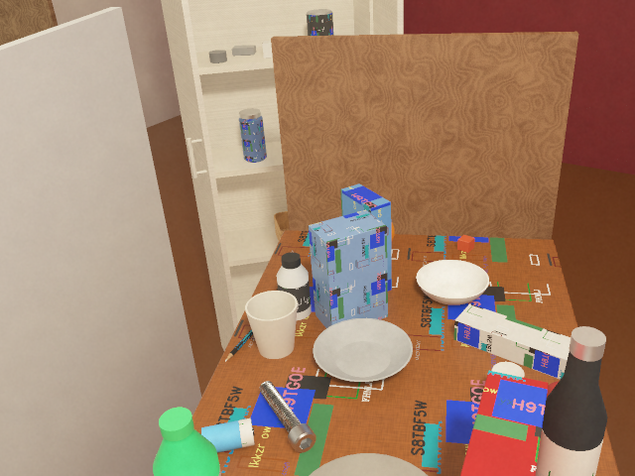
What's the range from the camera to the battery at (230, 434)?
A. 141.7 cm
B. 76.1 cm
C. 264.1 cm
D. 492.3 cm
B.
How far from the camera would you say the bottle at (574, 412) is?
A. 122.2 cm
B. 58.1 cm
B.
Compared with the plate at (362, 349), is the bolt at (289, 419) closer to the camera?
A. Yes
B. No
A.
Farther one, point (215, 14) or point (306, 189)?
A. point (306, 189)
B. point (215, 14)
B.
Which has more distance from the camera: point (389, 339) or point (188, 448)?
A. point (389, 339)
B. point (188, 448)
A.
